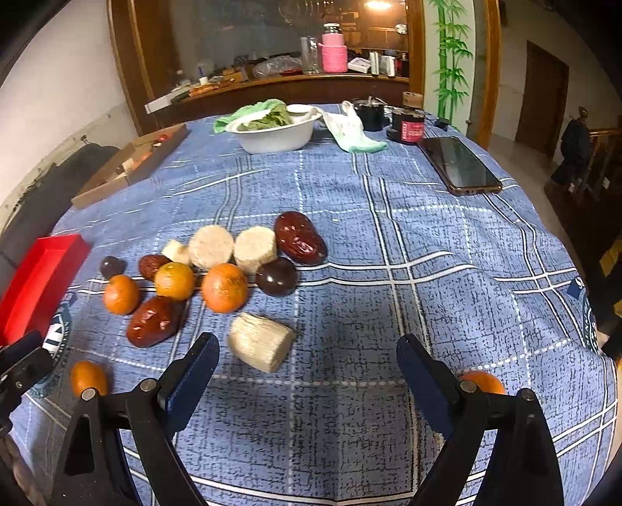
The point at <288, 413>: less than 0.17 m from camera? yes
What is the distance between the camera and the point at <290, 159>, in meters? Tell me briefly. It's roughly 0.296 m from the lens.
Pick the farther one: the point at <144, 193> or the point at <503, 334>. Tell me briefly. Looks like the point at <144, 193>.
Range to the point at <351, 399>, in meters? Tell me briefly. 0.117 m from the camera.
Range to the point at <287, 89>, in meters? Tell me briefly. Depth: 0.633 m.
